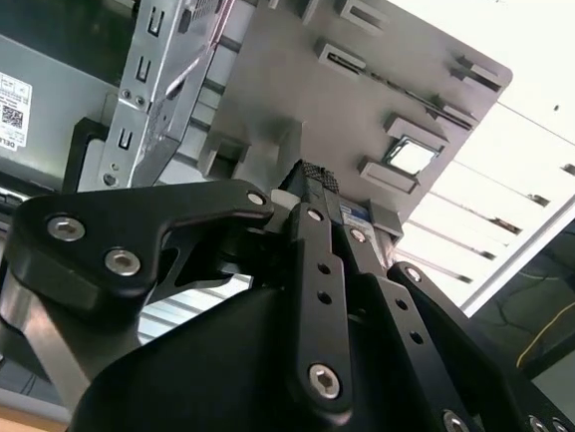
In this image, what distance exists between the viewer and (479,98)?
0.340m

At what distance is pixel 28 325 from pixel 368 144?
329mm

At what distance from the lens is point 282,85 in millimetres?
341

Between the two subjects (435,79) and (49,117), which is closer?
(49,117)

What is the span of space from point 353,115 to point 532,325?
1741 millimetres

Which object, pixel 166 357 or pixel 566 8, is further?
pixel 566 8

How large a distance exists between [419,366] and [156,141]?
0.997ft

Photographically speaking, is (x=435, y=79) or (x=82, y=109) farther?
(x=435, y=79)

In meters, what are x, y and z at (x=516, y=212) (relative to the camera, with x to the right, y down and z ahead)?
(0.240, -0.004, 0.411)

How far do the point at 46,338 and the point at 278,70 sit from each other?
30.4 cm

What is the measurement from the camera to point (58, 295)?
70 millimetres

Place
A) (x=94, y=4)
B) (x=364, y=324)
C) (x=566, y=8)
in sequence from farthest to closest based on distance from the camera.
(x=566, y=8) > (x=94, y=4) > (x=364, y=324)

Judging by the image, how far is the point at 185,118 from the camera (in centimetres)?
35.7

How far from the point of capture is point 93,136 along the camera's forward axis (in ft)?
0.654

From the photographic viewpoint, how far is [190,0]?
0.566 feet

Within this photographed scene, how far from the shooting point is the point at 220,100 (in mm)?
353

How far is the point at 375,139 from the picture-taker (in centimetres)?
36.3

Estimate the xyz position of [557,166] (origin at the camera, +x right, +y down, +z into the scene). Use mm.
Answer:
(264, -49, 382)

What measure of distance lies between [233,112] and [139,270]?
0.302 m

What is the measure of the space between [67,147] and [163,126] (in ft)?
0.425

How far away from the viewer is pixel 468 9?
309 mm

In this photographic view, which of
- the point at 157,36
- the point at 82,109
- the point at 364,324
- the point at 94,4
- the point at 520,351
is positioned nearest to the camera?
the point at 364,324

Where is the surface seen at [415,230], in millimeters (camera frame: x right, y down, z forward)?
(138, 16, 429)
